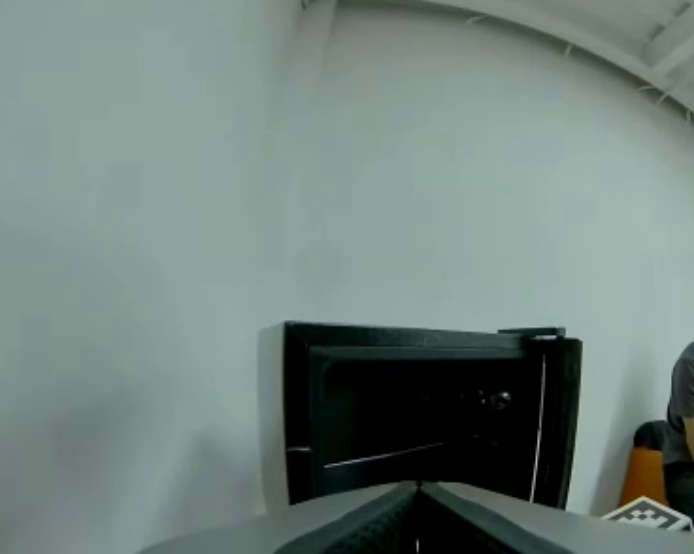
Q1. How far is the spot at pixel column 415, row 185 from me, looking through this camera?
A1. The camera is 1.072 m from the spot at pixel column 415, row 185.

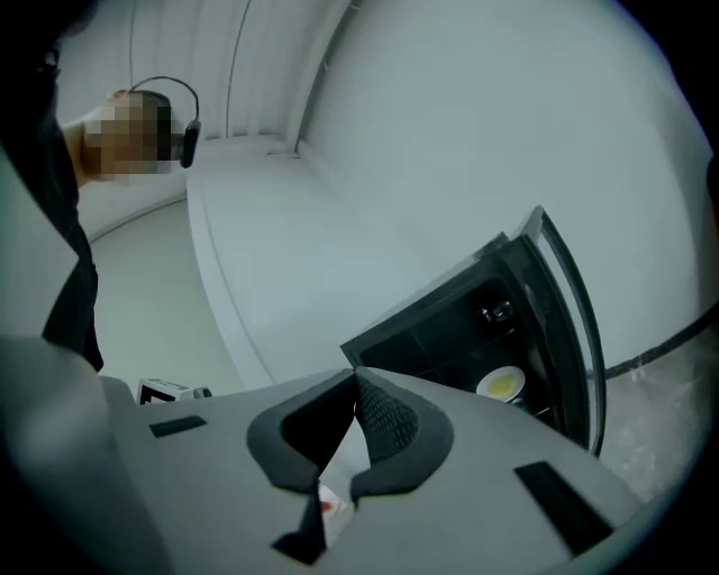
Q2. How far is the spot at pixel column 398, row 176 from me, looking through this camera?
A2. The camera is 0.868 m from the spot at pixel column 398, row 176.

